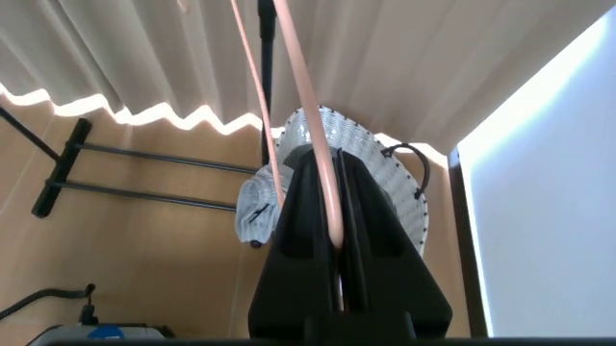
1. Guess how far the spot at pixel (333, 99) is from the lens.
A. 108 centimetres
B. 51 centimetres
A. 108 centimetres
2. Guess how far the spot at pixel (164, 244) is from the lens.
A. 53 centimetres
B. 28 centimetres
C. 192 centimetres
D. 101 centimetres
D. 101 centimetres
3. Guess how far the spot at pixel (358, 19) is from the lens.
A. 81 centimetres
B. 170 centimetres
C. 356 centimetres
A. 81 centimetres
